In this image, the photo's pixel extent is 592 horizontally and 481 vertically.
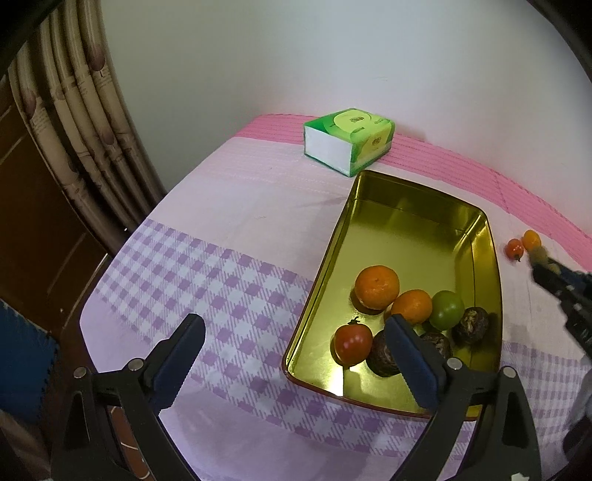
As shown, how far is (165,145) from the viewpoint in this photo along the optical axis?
0.728 m

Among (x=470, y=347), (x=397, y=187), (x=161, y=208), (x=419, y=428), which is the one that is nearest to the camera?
(x=419, y=428)

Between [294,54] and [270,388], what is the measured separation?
568 mm

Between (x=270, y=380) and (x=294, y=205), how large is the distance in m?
0.204

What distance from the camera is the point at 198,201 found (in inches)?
11.99

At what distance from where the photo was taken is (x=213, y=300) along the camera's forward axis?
0.214 metres

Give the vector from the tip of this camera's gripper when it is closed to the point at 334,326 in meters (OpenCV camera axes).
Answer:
(0.035, 0.032, 0.063)

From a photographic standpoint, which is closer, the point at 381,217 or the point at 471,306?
the point at 471,306

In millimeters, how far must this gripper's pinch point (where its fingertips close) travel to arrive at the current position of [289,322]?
74

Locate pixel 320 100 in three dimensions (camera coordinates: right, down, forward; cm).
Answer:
(5.7, -33.8, 42.8)

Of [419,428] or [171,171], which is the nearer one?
[419,428]

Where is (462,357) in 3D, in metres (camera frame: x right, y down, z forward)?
(0.164, 0.104, 0.160)

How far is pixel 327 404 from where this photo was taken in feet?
0.509

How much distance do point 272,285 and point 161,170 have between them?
3.180ft

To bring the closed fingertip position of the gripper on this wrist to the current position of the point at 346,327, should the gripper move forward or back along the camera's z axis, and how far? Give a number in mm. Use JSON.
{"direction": "forward", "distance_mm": 40}

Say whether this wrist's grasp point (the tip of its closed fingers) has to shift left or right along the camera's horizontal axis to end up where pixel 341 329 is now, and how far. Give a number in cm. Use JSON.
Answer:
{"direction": "right", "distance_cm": 3.7}

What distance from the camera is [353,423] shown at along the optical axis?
14.3 cm

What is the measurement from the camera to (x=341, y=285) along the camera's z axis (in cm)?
21.6

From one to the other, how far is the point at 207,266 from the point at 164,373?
18.3 cm

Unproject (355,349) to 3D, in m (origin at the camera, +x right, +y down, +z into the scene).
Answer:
(0.046, 0.074, 0.158)

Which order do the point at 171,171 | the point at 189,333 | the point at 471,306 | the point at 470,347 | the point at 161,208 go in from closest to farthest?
1. the point at 189,333
2. the point at 470,347
3. the point at 471,306
4. the point at 161,208
5. the point at 171,171

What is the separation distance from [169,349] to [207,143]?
2.430 feet

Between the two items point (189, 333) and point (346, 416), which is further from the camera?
point (346, 416)

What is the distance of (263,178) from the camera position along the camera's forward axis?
1.066 feet

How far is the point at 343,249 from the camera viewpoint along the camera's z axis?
24.0 cm

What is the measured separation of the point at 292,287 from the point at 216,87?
1.909 ft

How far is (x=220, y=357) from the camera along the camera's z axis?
0.180 metres
